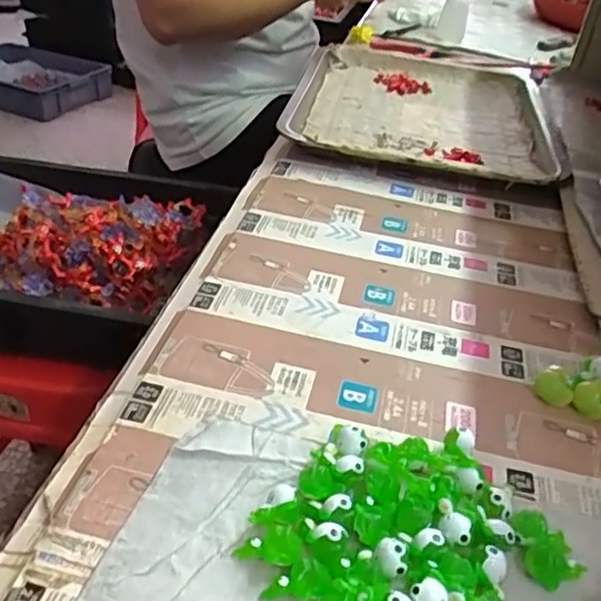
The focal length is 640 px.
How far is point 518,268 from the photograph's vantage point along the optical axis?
1.512ft

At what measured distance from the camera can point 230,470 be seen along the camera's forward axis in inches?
11.61

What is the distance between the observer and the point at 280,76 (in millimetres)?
1093

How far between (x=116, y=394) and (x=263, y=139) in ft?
2.73

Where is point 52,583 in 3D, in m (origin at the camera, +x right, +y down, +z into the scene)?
(-0.096, 0.109, 0.246)

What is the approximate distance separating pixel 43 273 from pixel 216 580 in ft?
1.97

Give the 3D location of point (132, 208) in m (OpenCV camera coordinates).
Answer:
(-0.212, -0.116, 0.805)

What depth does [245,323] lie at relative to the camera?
38.5 centimetres

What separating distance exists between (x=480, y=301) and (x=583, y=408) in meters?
0.10

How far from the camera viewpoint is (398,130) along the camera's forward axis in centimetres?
63.5

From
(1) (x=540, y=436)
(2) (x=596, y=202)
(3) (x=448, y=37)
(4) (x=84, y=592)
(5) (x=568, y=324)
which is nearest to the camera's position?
(4) (x=84, y=592)

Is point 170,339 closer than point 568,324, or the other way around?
point 170,339

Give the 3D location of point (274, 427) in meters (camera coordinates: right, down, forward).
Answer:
(-0.013, 0.064, 0.319)

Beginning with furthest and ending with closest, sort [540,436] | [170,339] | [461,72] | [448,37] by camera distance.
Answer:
[448,37], [461,72], [170,339], [540,436]

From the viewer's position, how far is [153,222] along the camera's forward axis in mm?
802

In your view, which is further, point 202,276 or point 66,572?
point 202,276

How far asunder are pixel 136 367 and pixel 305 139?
11.62 inches

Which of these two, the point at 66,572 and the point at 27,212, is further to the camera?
the point at 27,212

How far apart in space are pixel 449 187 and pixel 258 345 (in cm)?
27.2

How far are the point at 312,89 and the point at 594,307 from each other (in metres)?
0.46

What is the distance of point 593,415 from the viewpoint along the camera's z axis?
34.0 centimetres

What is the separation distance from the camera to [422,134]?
63.3 centimetres
